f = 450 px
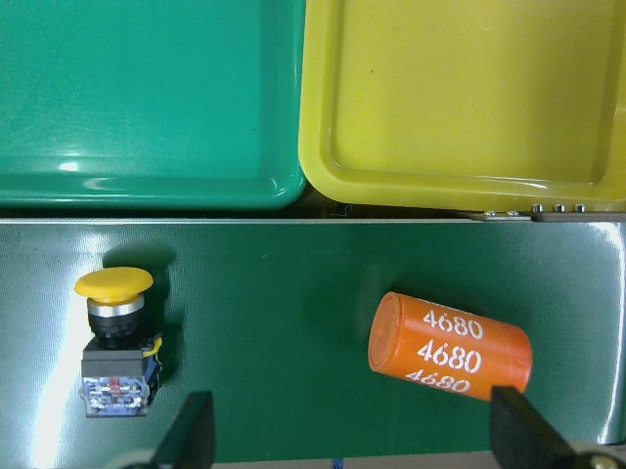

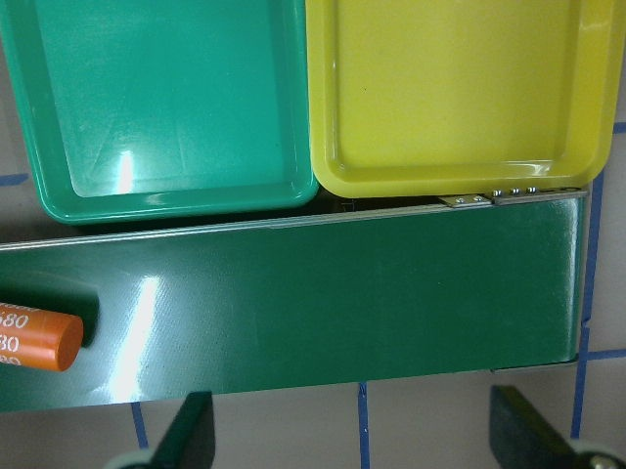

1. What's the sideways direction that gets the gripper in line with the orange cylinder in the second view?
left
